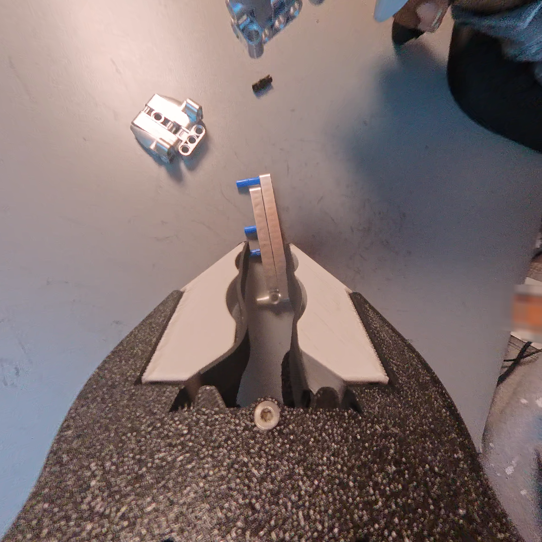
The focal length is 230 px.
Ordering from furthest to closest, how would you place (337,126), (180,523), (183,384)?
1. (337,126)
2. (183,384)
3. (180,523)

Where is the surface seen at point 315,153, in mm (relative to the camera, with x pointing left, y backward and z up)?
(-34, -173, 89)

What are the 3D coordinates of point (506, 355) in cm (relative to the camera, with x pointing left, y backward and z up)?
(-20.1, -19.4, -7.3)

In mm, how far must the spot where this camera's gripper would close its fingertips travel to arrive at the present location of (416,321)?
130

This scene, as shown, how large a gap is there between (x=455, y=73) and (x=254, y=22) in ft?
0.684

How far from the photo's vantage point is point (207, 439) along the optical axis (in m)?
0.048

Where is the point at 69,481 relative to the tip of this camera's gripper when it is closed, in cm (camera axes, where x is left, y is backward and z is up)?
(4.0, 10.8, -5.6)

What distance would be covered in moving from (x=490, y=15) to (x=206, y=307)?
0.894 ft

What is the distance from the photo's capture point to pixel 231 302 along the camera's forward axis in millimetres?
94

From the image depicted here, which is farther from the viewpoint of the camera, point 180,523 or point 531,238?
point 531,238

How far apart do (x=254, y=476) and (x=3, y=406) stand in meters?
0.167

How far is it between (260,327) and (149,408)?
101 millimetres

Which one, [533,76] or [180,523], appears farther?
[533,76]

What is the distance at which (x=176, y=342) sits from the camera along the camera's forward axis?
0.074 m

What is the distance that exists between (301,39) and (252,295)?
0.202m

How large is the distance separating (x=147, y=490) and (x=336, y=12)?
0.300 m

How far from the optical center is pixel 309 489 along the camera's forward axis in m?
0.041

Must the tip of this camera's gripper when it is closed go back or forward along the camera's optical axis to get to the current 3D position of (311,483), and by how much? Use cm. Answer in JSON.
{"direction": "back", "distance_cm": 11.0}

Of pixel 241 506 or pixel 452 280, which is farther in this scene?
pixel 452 280

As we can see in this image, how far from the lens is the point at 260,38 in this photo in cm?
9.3

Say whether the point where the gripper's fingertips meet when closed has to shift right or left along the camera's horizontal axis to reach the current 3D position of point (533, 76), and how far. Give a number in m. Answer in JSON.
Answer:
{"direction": "right", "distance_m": 0.226}

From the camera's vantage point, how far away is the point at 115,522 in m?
0.038

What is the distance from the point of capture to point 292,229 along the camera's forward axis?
6.50 inches

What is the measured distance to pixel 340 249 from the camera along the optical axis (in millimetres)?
171

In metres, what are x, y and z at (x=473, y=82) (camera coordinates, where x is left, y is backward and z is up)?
(-0.169, -0.190, 0.158)

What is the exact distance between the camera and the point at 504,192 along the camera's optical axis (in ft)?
0.681

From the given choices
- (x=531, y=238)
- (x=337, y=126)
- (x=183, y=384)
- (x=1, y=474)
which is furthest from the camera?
(x=531, y=238)
